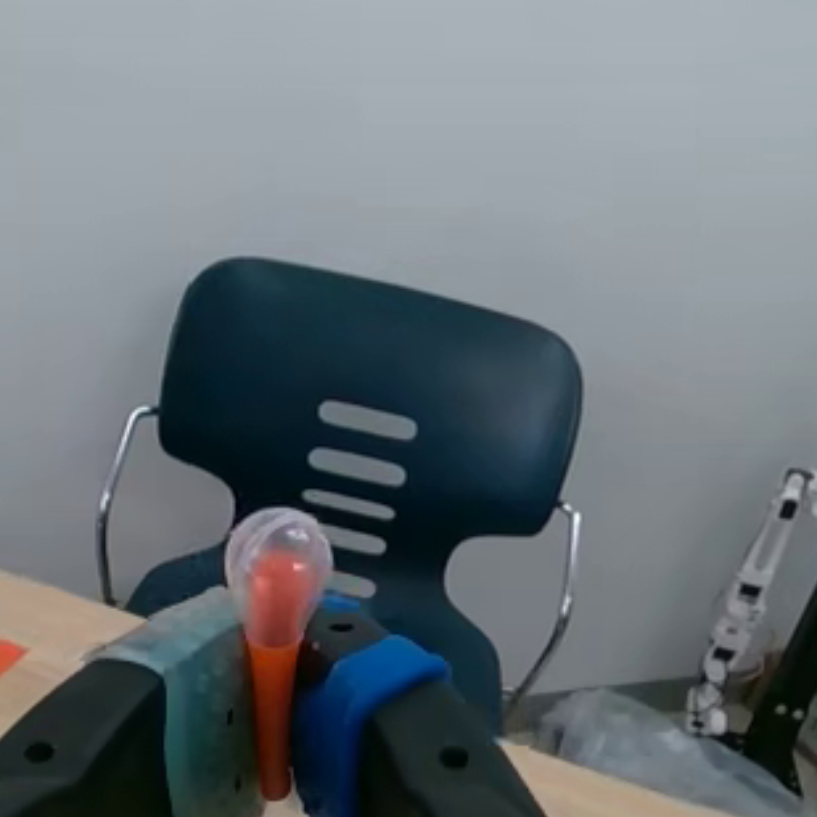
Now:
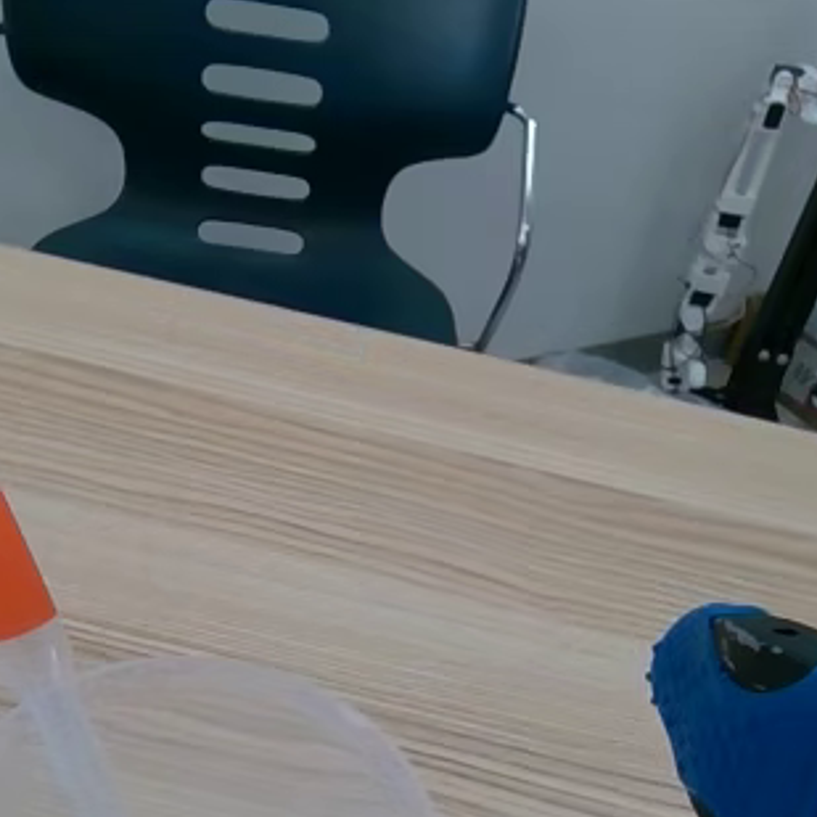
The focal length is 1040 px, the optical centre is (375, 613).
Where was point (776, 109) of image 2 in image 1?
[789, 504]
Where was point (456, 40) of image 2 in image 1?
[520, 450]
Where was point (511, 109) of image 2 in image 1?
[560, 506]
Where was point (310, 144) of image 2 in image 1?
[391, 513]
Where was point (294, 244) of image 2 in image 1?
[368, 589]
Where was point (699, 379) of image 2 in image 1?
[720, 726]
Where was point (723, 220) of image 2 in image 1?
[744, 589]
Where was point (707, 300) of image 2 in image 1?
[729, 655]
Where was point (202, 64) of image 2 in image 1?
[310, 448]
